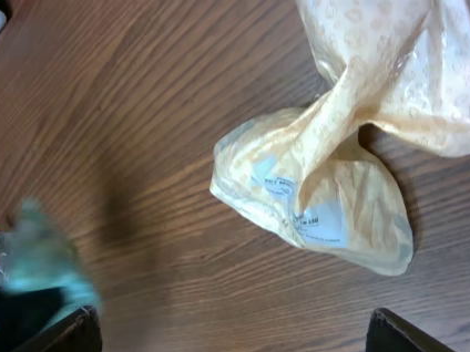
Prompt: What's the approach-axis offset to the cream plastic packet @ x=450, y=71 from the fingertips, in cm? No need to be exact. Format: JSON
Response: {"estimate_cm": 9}

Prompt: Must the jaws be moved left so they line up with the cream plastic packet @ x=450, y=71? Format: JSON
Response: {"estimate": false}

